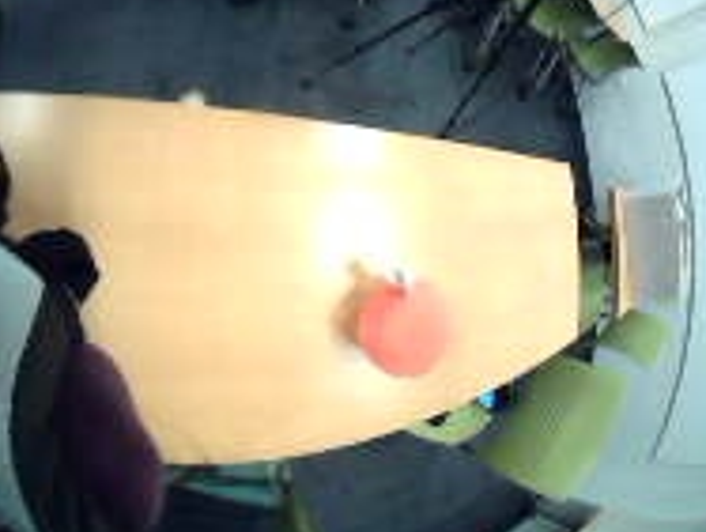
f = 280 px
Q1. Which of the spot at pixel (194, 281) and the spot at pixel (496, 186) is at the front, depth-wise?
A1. the spot at pixel (194, 281)

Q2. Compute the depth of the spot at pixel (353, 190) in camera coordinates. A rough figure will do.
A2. 37 cm

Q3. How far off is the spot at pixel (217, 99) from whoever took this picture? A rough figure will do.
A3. 95 cm

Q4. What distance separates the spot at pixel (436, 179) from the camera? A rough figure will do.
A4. 42 cm

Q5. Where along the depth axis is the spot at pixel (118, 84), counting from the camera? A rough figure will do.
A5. 78 cm

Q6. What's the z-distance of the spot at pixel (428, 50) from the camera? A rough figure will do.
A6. 132 cm

